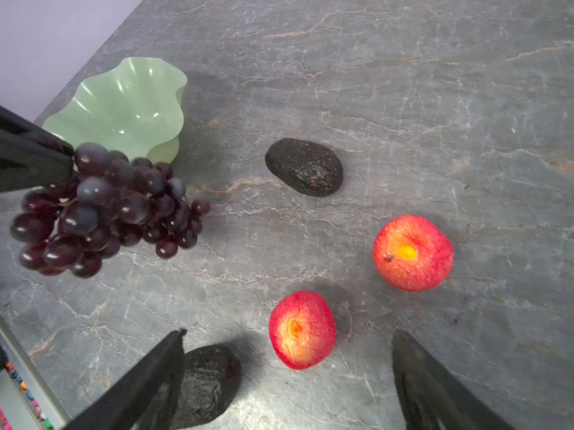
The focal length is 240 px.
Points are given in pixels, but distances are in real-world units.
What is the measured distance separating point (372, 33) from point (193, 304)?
397 millimetres

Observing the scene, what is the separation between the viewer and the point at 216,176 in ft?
1.01

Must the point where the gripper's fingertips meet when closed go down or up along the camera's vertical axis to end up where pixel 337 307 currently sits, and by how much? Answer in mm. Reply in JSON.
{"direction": "down", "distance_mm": 30}

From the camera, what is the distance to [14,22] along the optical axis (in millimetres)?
457

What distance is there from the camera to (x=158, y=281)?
274 mm

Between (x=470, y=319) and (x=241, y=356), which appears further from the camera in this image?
(x=241, y=356)

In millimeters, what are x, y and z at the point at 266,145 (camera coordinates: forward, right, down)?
(305, -26, -84)

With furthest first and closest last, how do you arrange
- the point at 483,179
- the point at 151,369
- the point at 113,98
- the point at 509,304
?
the point at 113,98 → the point at 483,179 → the point at 509,304 → the point at 151,369

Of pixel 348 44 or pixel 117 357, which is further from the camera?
pixel 348 44

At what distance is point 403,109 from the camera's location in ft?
0.90

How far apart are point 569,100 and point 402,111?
5.84 inches

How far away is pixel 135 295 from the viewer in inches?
10.81

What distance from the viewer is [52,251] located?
0.14m

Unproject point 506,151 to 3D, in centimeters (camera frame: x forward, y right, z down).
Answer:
(22.9, 20.9, -5.7)

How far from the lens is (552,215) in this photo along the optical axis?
0.661 feet

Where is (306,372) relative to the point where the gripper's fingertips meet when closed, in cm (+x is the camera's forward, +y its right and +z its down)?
(11.1, 1.7, 7.6)

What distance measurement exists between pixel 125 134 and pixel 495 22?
52.4cm

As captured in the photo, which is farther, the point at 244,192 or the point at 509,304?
the point at 244,192

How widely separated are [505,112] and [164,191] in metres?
0.33

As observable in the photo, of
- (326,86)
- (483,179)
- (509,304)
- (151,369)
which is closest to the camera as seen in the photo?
(151,369)

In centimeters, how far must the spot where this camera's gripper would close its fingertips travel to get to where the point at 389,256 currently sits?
11.7

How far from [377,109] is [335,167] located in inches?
4.56

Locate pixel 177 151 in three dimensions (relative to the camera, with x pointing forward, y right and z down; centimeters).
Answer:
(32.1, -14.7, -8.1)

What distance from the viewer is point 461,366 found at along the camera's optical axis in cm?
18.3

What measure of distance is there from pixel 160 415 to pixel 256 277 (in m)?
0.17

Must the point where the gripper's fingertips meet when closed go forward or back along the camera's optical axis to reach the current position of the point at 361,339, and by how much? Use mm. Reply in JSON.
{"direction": "forward", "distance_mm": 109}

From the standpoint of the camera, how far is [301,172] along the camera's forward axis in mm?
224
